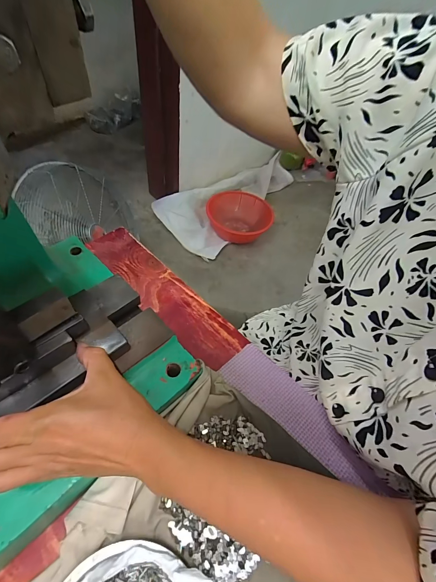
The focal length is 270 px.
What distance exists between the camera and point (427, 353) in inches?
7.90

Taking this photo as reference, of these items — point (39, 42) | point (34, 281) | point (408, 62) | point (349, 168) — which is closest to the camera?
point (39, 42)

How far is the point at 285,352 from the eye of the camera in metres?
0.446

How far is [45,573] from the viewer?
204 millimetres

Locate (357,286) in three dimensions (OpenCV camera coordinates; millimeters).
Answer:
(120, -2, 248)

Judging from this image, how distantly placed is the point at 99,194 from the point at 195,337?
972mm

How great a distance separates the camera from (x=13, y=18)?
0.104m

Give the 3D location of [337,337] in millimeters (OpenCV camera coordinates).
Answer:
(110, 45, 261)

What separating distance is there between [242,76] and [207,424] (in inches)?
13.73

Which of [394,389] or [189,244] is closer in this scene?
[394,389]

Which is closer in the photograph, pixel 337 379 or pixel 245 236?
pixel 337 379

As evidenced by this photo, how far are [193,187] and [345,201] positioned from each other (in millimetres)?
1648

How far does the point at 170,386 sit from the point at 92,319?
0.102 m

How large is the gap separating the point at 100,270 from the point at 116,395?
0.191 m

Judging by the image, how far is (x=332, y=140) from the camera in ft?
0.843

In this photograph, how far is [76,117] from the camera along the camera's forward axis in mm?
2012

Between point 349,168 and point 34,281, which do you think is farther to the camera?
point 34,281

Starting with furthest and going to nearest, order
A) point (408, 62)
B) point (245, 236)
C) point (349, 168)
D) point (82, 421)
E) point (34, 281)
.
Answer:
point (245, 236) → point (34, 281) → point (349, 168) → point (408, 62) → point (82, 421)

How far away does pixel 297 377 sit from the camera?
36.2 centimetres

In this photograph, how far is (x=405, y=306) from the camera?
222 mm

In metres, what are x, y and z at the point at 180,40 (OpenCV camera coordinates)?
(-0.034, -0.213, 0.245)

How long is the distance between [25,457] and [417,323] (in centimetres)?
29.9

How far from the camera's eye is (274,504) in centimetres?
18.2
